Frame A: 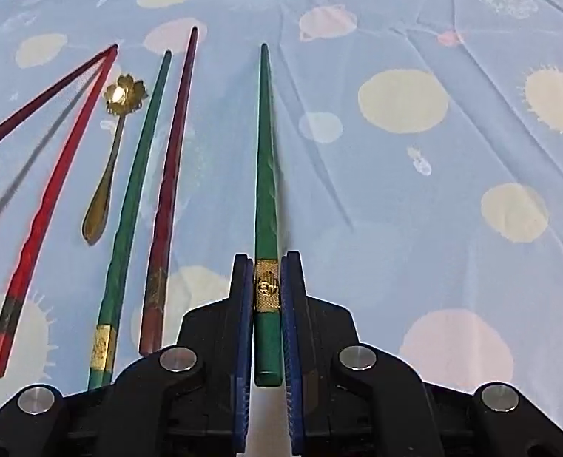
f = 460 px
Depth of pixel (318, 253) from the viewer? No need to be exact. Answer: approximately 19cm
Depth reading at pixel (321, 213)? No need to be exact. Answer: approximately 21cm
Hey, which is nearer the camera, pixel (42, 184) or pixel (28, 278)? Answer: pixel (28, 278)
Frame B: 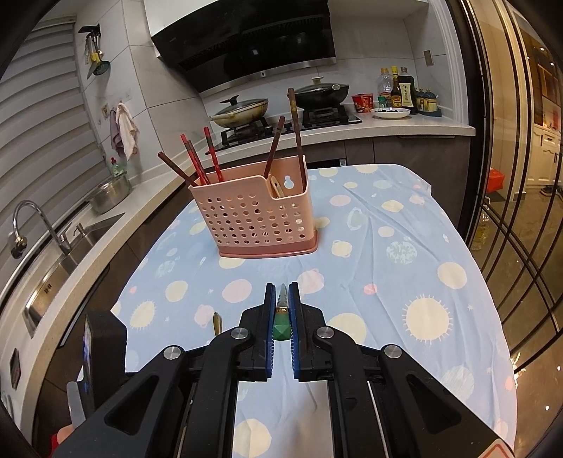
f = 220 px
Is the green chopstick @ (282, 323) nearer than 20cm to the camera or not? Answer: yes
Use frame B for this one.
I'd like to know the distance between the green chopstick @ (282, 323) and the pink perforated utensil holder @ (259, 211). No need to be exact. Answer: approximately 24cm
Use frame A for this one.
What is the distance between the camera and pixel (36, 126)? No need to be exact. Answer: approximately 27cm
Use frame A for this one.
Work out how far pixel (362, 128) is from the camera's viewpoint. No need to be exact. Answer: approximately 23cm
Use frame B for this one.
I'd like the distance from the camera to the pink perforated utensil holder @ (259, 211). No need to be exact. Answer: approximately 32cm
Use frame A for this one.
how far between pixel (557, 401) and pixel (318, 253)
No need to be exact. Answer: approximately 12cm
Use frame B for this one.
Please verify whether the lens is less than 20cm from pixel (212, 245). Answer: no
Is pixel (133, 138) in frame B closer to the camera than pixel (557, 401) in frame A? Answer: no
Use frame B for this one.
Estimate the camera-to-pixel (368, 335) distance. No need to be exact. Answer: approximately 22cm
